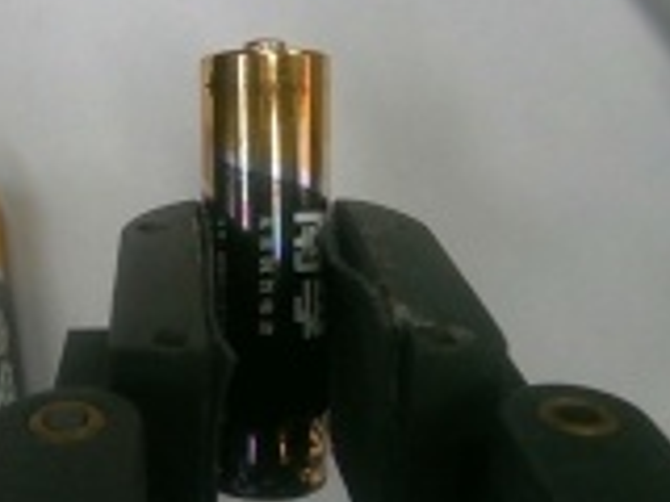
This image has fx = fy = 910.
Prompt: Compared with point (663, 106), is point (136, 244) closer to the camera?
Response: yep

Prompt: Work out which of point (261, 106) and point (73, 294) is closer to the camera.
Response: point (261, 106)

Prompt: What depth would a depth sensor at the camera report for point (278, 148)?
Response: 93 mm

